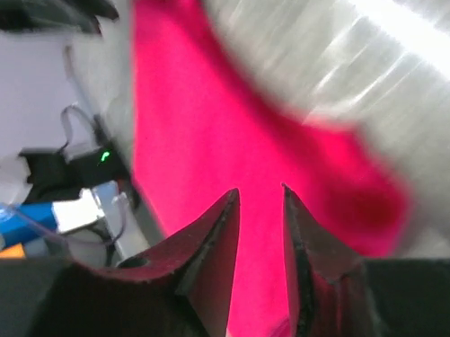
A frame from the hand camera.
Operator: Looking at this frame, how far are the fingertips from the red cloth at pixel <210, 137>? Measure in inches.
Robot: Around 4.3in
